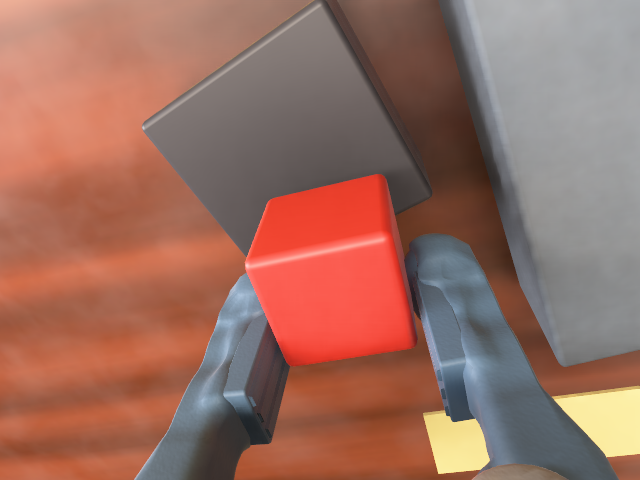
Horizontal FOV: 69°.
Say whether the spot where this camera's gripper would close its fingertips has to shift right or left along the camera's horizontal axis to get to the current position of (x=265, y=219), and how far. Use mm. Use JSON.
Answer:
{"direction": "left", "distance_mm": 21}

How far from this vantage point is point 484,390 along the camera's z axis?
0.252 feet

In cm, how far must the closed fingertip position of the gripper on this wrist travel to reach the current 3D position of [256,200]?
3.9

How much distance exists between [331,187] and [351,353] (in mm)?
38

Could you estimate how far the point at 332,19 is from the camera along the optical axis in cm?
11.0

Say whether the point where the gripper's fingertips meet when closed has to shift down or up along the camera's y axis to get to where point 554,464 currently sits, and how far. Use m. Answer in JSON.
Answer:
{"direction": "down", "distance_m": 0.018}

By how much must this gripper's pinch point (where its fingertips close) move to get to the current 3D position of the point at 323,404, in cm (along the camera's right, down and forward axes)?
(-0.7, 6.8, 10.7)

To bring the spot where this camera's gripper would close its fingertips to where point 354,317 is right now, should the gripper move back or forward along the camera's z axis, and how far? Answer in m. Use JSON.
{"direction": "back", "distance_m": 0.027}

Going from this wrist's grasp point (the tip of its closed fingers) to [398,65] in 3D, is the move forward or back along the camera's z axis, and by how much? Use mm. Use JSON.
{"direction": "forward", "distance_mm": 25}

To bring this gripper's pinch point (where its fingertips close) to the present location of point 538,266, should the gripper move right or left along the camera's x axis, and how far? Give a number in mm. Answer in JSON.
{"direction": "right", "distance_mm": 52}

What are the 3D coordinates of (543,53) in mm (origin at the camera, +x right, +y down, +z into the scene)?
(48, -40, 101)

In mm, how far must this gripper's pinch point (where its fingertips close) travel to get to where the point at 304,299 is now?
30

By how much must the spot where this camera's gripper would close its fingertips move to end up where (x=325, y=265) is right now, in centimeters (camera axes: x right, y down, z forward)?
(-0.7, -0.8, -3.3)

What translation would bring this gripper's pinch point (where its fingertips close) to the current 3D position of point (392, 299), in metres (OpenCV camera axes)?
(0.006, -0.001, -0.030)

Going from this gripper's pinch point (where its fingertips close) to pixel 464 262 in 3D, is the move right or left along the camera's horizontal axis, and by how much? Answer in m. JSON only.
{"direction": "right", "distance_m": 0.023}

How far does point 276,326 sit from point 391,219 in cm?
3.3

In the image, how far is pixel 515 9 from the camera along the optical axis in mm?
97

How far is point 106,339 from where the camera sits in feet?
0.71

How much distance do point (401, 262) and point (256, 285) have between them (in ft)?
0.10

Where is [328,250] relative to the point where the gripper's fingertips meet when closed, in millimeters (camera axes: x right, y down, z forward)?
(-7, -11, -34)
